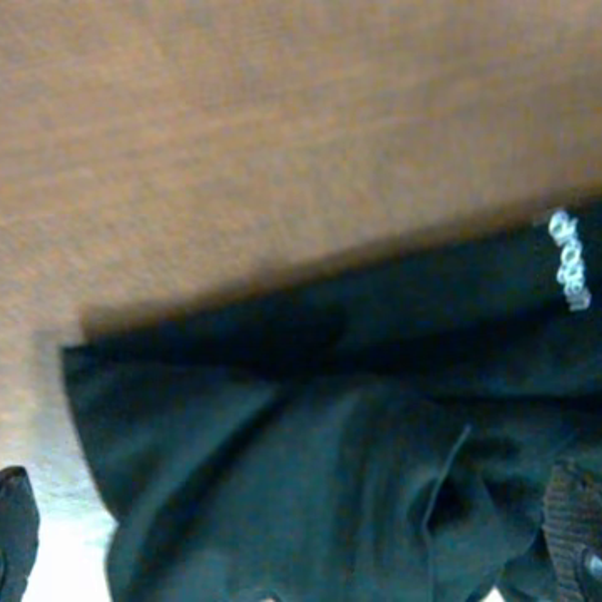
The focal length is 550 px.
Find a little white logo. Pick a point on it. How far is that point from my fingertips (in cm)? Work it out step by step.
Where the fingertips would meet: pixel (288, 494), depth ~ 9.5 cm
Little white logo: pixel (562, 223), depth ~ 24.8 cm
Forward = object depth - fingertip depth = 24.8 - 9.5 = 15.3 cm
Right of the fingertips ~ 12.4 cm
Down from the fingertips ~ -7.0 cm
Straight-line distance = sqrt(forward**2 + right**2 + down**2) = sqrt(15.3**2 + 12.4**2 + (-7.0)**2) = 20.9 cm
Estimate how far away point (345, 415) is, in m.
0.228
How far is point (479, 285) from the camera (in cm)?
24.6
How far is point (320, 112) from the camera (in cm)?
23.7
